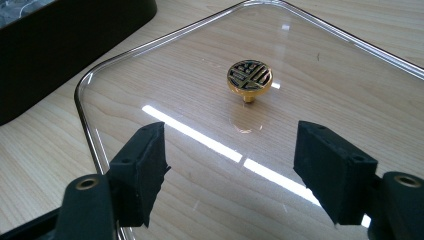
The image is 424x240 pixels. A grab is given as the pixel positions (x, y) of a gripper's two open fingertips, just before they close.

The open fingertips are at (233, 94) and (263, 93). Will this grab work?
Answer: No

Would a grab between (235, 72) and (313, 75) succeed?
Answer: No

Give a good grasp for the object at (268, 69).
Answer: [[215, 93], [283, 96]]

